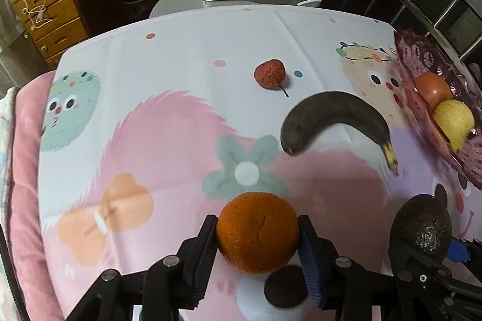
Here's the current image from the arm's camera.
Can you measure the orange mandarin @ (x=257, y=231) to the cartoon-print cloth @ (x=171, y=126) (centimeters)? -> Best guess: 13.5 cm.
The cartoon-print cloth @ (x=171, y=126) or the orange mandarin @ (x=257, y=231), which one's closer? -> Pretty sure it's the orange mandarin.
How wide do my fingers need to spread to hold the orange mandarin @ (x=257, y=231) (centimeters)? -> Probably around 4.0 cm.
